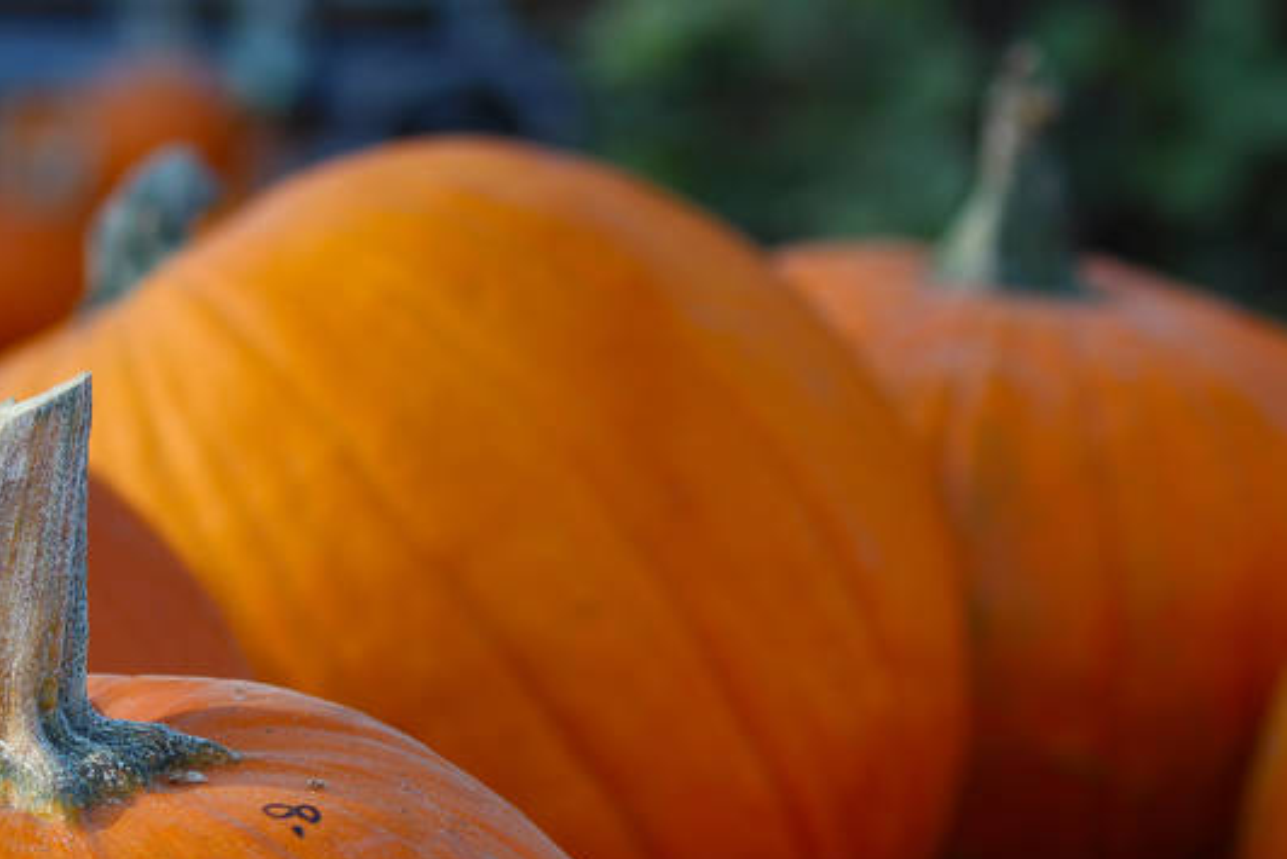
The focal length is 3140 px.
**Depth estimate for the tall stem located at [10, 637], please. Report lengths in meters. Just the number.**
0.664

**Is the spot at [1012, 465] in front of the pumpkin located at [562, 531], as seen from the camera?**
nope

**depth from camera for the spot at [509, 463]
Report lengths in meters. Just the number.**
0.943

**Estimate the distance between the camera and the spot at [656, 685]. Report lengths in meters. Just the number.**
0.939

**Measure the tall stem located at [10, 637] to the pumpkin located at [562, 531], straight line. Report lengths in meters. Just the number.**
0.307

